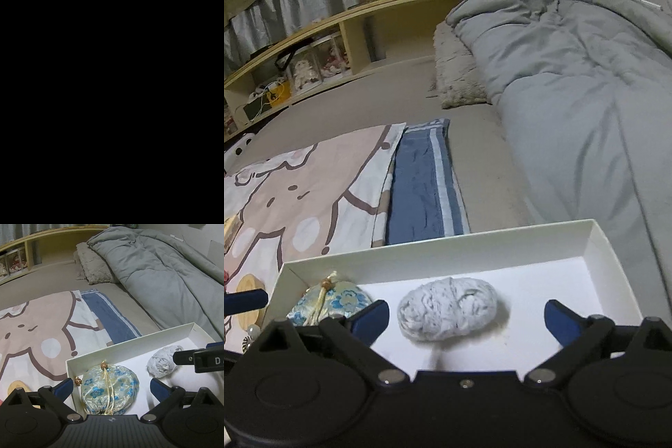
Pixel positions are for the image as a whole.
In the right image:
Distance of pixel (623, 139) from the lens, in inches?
~7.6 inches

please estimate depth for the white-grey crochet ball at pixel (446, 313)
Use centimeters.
~17.5 centimeters

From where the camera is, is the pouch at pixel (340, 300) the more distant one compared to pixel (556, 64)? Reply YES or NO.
NO

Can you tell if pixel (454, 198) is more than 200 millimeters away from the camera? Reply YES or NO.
YES

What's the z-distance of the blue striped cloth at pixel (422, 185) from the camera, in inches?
~13.3 inches

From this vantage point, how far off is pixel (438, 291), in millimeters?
~186 millimeters

